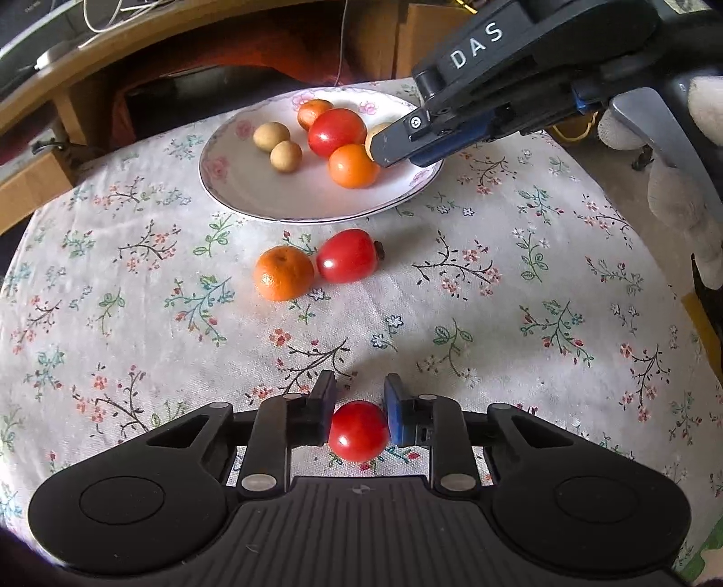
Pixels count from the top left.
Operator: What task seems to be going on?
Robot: Picking up small round produce
Operator: How far is it from the small red tomato seen at (356, 431) over to the spot at pixel (350, 48)?
Robot: 59.1 cm
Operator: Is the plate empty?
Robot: No, there are several round items on the plate.
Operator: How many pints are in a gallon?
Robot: Eight pints
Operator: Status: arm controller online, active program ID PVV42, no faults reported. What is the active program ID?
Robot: The active program ID is PVV42.
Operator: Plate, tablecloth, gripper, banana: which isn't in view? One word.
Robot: Banana
